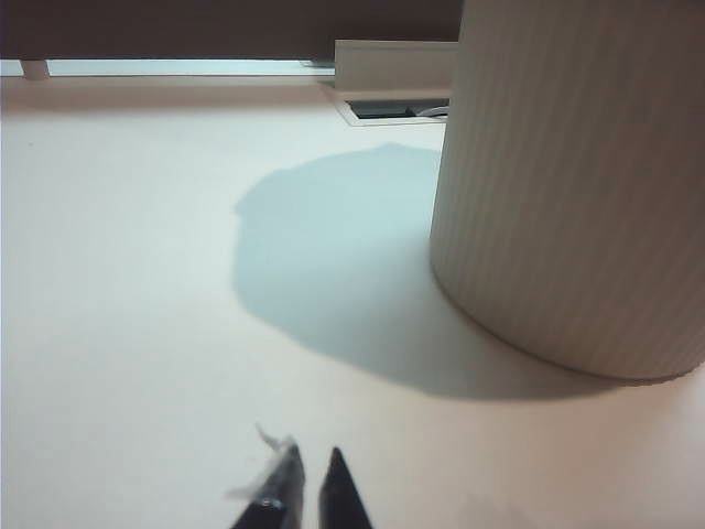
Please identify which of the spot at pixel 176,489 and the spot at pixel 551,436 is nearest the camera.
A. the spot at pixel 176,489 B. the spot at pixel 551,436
A
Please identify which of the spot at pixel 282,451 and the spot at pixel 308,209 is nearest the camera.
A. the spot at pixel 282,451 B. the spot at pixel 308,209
A
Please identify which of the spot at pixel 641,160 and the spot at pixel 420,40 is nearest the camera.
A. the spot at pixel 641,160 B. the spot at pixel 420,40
A
